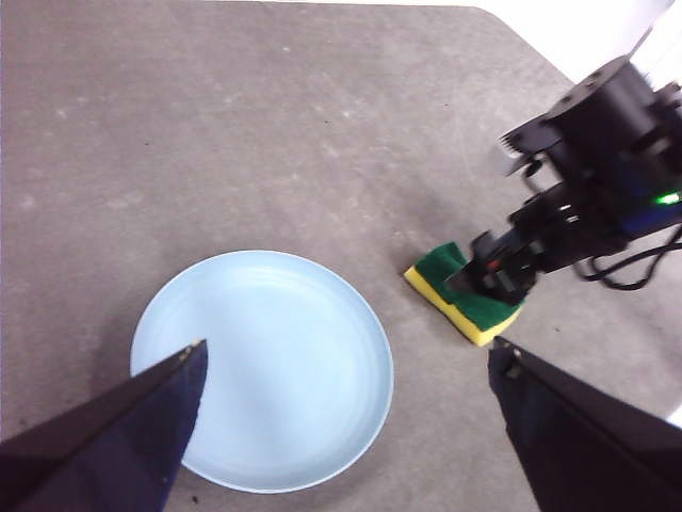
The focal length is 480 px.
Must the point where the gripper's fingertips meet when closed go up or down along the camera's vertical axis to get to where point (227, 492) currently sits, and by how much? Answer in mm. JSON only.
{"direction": "down", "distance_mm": 134}

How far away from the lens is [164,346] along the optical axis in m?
0.378

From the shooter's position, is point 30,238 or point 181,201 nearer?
point 30,238

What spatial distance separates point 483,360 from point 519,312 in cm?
8.8

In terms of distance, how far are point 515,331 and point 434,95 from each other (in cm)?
43.0

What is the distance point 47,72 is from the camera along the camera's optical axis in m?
0.540

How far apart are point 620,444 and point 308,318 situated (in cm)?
36.5

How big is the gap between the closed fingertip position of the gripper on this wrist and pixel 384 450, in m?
0.286

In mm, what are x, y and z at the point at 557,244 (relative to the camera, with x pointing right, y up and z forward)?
(169, 10, 393)

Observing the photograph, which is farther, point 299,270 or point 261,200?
point 261,200

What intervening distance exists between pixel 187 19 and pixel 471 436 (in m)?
0.657

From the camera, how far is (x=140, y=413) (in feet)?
0.315

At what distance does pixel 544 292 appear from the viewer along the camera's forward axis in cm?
56.5

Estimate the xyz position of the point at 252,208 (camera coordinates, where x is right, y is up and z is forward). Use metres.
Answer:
(-0.102, 0.051, 0.507)

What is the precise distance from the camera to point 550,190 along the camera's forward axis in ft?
1.298

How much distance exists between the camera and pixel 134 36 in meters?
0.629

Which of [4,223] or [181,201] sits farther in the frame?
[181,201]

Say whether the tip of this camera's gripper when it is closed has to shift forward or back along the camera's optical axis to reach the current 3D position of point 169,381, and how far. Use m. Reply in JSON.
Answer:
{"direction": "back", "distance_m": 0.026}

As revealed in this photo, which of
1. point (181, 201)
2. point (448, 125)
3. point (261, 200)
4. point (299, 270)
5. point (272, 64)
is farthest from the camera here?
point (448, 125)

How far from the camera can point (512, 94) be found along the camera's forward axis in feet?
2.841

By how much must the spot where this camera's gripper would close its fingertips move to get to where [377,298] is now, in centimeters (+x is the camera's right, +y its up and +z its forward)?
(2.8, -1.4, 34.9)

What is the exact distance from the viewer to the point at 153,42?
636 mm

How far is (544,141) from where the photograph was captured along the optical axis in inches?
13.78

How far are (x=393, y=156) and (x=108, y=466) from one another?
590 mm

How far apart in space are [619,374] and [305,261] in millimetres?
358

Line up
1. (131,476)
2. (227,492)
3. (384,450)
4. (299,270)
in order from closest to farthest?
(131,476) → (227,492) → (384,450) → (299,270)

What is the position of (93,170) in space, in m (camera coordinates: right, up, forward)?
(-0.249, 0.085, 0.474)
